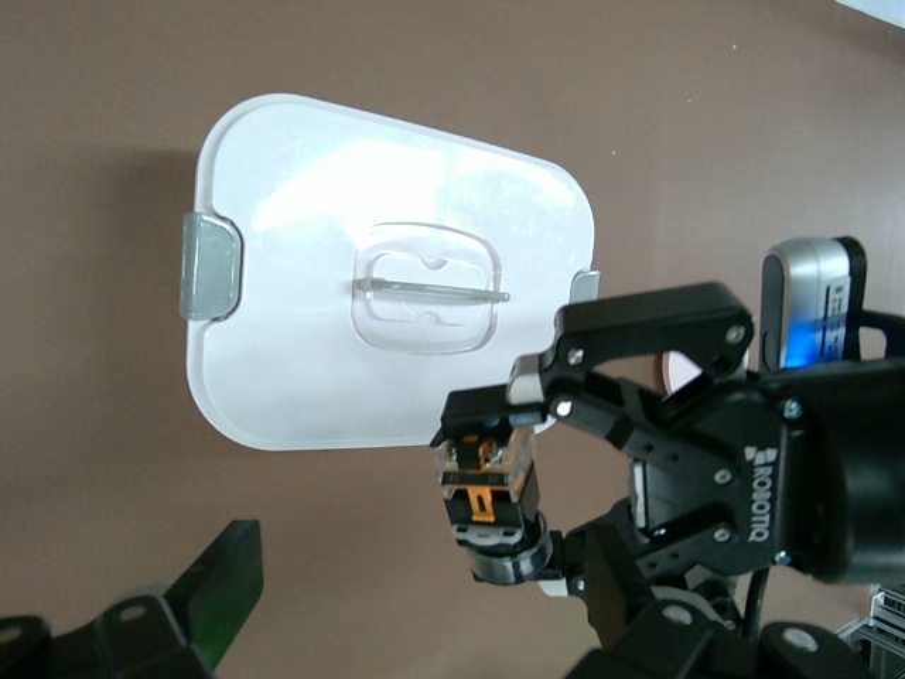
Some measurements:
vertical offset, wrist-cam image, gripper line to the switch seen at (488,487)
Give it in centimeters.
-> 1.5cm up
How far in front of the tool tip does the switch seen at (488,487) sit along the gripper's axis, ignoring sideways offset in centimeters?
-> 1.5cm
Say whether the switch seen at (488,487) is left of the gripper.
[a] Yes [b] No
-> [b]
